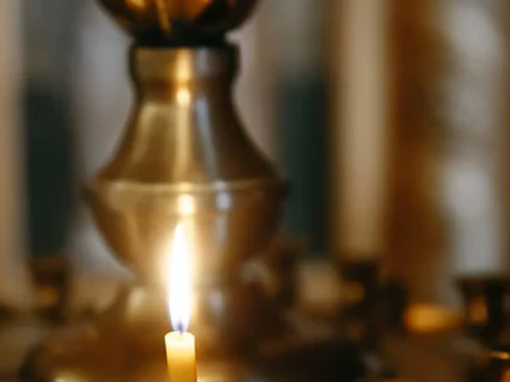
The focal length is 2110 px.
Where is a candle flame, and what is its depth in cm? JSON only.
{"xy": [180, 281], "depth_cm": 58.2}
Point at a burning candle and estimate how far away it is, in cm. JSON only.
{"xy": [180, 332], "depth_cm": 55.1}
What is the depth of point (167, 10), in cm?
60.3
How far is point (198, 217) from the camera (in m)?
0.61
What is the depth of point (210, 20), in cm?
60.9
